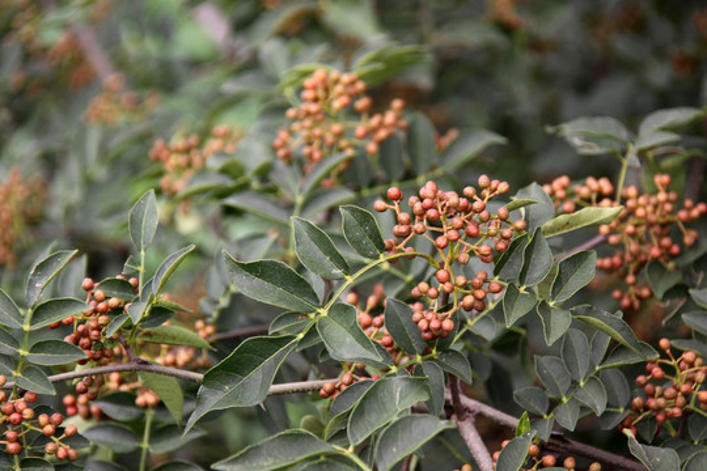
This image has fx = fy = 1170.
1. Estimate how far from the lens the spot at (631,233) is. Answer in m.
0.463 m
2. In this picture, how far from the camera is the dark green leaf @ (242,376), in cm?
38.7 cm
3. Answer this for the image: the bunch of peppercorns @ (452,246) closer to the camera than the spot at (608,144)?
yes
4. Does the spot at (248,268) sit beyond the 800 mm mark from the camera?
no
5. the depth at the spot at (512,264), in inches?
15.8 in
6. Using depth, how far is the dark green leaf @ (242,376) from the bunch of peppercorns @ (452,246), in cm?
8.2 cm
